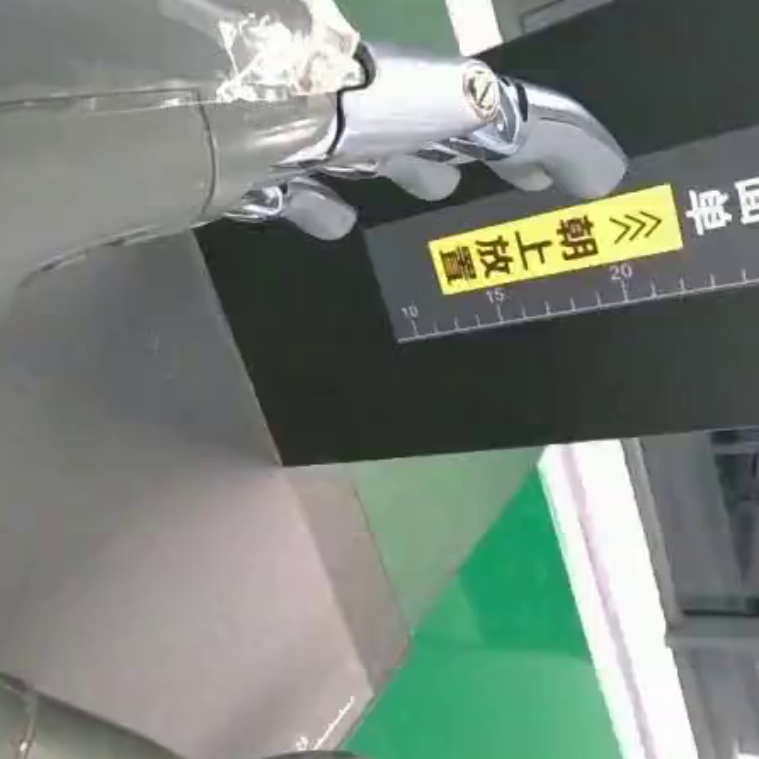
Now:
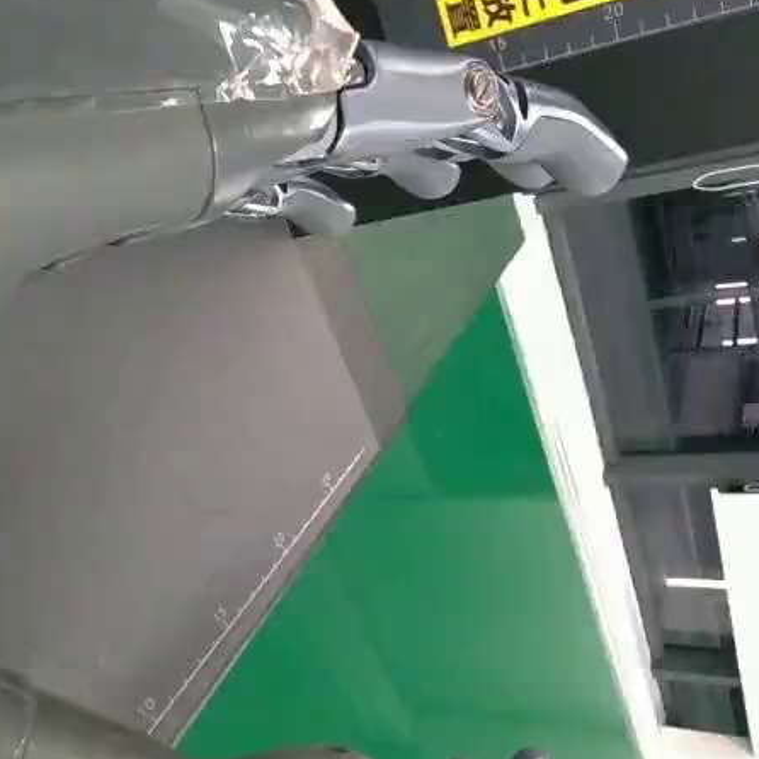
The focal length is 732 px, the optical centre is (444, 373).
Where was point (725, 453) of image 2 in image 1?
out of view
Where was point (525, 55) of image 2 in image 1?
[526, 309]
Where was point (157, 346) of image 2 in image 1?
[106, 612]
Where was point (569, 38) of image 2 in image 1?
[572, 295]
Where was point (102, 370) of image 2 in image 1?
[32, 651]
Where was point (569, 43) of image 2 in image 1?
[572, 300]
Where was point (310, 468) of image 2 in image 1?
[287, 728]
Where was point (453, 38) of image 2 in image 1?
[447, 285]
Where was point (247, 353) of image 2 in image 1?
[219, 602]
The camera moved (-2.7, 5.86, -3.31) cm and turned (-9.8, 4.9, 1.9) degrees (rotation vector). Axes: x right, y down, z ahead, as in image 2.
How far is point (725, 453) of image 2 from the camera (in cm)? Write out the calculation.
In image 1: out of view, so can't triangulate
Estimated depth ≈ 258.7 cm
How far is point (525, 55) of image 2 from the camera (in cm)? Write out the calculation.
In image 1: (526, 309)
Lens distortion: small
Corrected for the turn = (526, 309) rotated by (9.8, -4.9, -1.9) degrees = (460, 179)
Parallax in y = 179 - 55 = 124 px
Pixels from centre = 179 - 373 = -194 px
Depth = (focal length × move down - pixels from centre × move ahead) / parallax = (732 × 5.86 - (-194) × (-3.31)) / 124 = (4289.52 - 642.14) / 124 = 3647.38 / 124 = 29.4 cm
